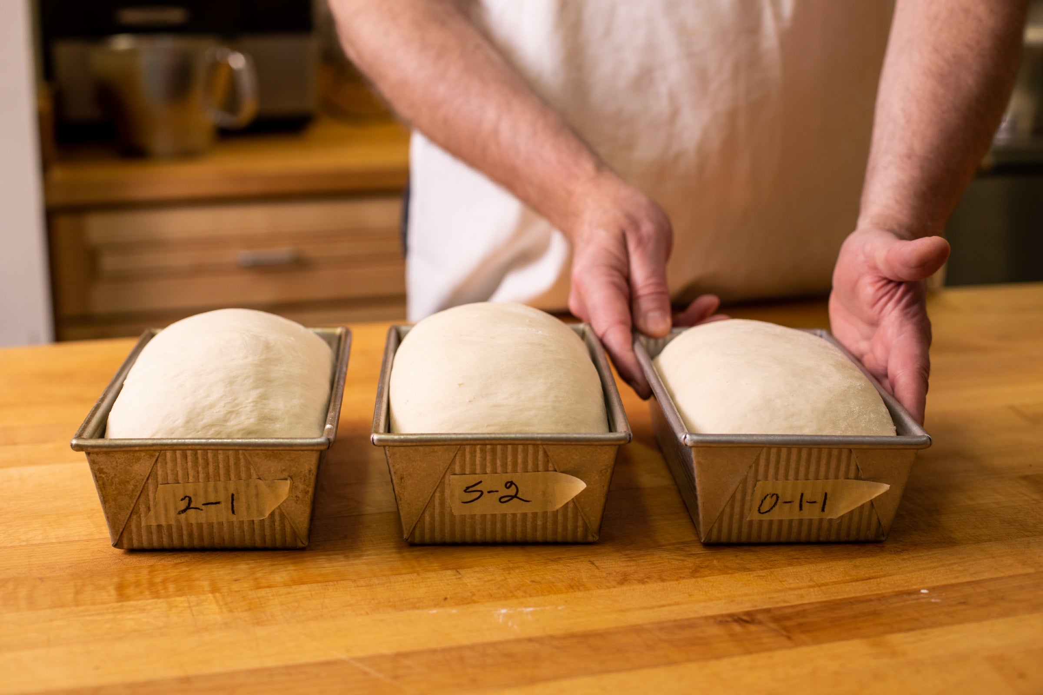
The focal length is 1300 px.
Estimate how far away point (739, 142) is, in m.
0.992
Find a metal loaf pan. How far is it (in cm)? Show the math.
Position in the image: (785, 472)
Edges: (659, 445), (901, 493)
Size in pixels = sqrt((901 - 659)^2 + (493 - 445)^2) = 247 px
Real size ≈ 12.1 cm
Distance from the camera = focal length * real size / size in pixels = 1300 * 12.1 / 247 = 63.7 cm
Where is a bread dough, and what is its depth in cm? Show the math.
Position in the image: (768, 383)
Edges: (655, 361), (887, 408)
Size in pixels = sqrt((887 - 655)^2 + (408 - 361)^2) = 237 px
Real size ≈ 12.2 cm
Distance from the camera = focal length * real size / size in pixels = 1300 * 12.2 / 237 = 66.9 cm
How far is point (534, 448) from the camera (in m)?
0.620
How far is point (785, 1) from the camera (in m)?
0.969
